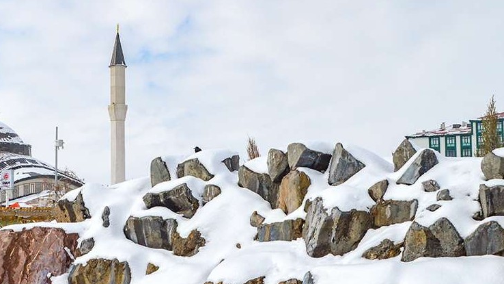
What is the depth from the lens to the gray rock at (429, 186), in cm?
1147.7
